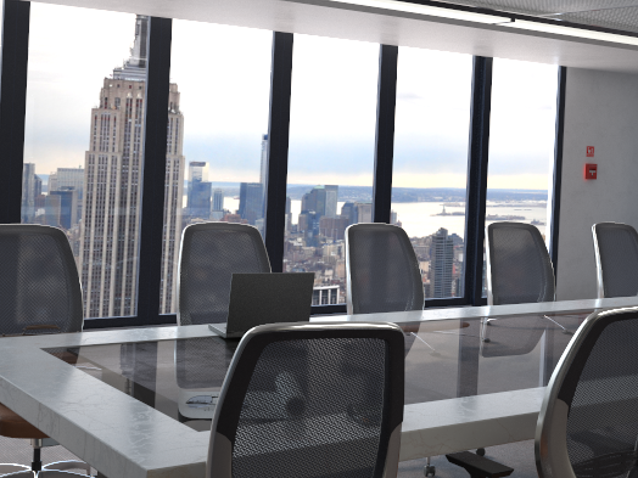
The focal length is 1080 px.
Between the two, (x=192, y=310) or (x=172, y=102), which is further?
(x=172, y=102)

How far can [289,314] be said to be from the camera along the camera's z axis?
466 centimetres

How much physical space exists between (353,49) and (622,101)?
3.58 meters

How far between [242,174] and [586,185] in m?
4.14

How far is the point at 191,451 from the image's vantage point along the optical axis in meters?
2.92

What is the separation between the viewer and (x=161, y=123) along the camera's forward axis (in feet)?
29.3

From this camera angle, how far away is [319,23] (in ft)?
27.6

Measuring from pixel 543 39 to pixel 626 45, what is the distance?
2.93 ft

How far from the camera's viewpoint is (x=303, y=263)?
980 centimetres

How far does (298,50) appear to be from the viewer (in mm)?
9556

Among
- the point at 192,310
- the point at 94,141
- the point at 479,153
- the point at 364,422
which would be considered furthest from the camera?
the point at 479,153

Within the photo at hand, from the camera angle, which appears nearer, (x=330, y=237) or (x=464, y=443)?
(x=464, y=443)

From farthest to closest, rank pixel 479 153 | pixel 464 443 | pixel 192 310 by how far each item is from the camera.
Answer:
pixel 479 153 > pixel 192 310 > pixel 464 443

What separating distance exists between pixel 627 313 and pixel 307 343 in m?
0.95

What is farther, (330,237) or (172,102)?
(330,237)

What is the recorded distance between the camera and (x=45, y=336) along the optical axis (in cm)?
452

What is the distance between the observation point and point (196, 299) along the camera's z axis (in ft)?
17.4

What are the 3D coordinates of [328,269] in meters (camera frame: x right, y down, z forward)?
(0.09, 0.27, 9.95)

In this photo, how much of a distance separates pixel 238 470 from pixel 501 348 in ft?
6.98

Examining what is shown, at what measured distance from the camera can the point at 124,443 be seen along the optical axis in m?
2.98

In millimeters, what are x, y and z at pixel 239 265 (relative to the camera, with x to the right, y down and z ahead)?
(-389, 129, 5411)

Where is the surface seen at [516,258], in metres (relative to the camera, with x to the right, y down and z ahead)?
(1.19, 0.12, 6.45)

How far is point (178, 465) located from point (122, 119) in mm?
6276
